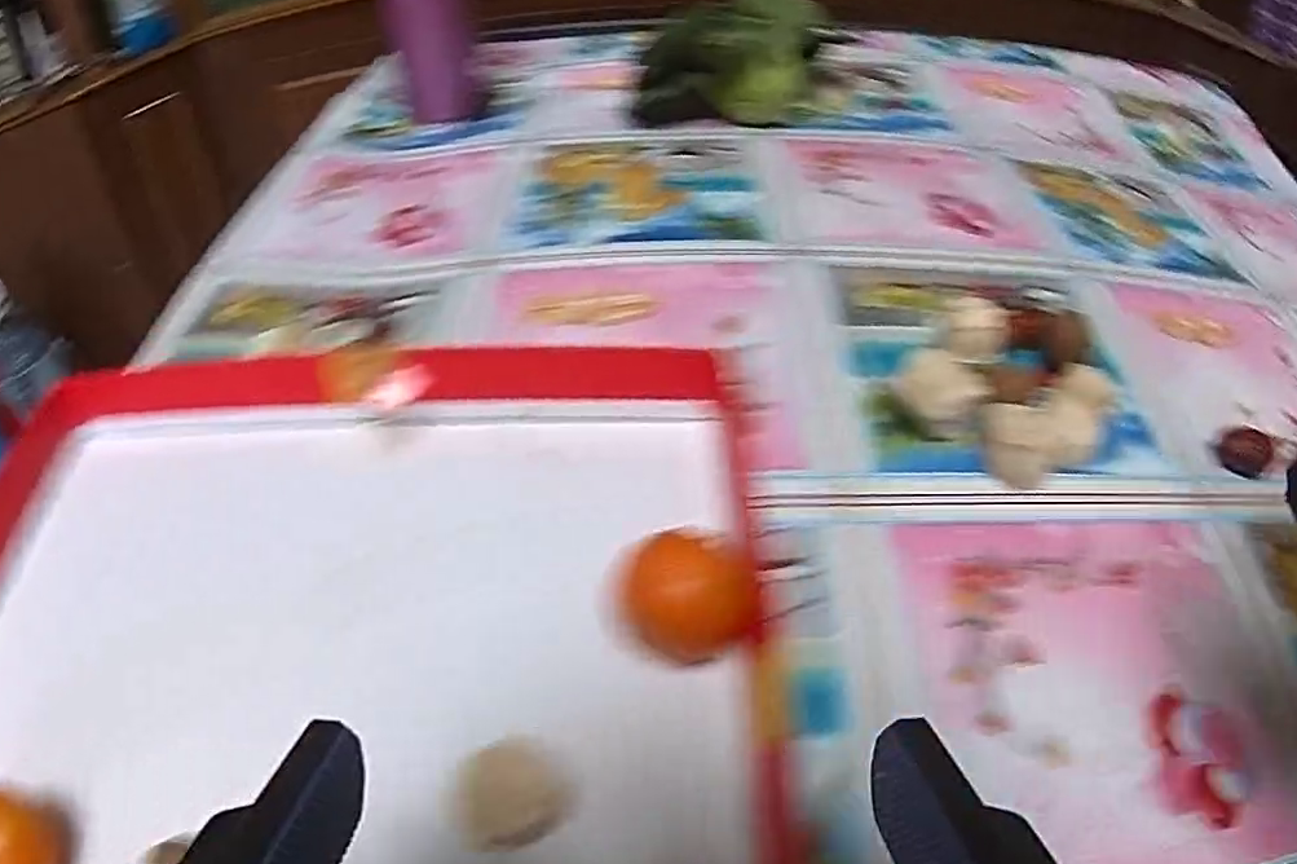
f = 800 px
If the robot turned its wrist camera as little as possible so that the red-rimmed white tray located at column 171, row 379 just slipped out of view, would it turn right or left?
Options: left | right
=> right
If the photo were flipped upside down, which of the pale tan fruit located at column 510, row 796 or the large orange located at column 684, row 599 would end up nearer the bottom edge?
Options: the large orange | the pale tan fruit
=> the large orange
